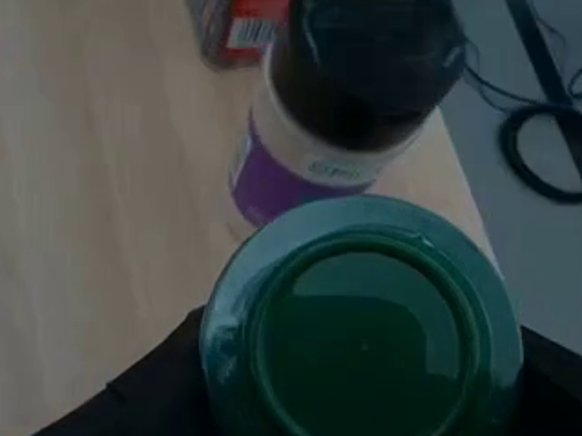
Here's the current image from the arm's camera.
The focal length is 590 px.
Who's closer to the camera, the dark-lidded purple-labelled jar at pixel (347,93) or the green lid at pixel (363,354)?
green lid
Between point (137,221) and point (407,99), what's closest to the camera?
point (407,99)
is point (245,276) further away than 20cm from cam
Nope.
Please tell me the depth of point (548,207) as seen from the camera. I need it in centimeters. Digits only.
147.5
